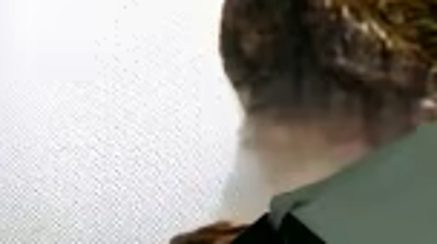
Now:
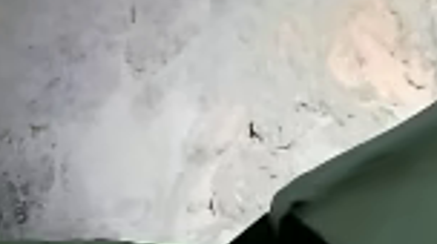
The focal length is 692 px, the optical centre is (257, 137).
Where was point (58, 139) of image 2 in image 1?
out of view
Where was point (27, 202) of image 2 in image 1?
out of view
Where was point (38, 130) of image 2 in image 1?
out of view
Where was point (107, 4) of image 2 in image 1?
out of view
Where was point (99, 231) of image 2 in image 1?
out of view
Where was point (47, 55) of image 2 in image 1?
out of view
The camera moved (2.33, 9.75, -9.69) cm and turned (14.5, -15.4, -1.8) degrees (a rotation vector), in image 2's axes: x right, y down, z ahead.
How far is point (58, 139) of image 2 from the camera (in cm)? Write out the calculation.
In image 1: out of view, so can't triangulate
Depth by eye: about 42.2 cm
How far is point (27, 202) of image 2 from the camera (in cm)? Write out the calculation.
In image 1: out of view, so can't triangulate
Depth by eye: about 42.6 cm
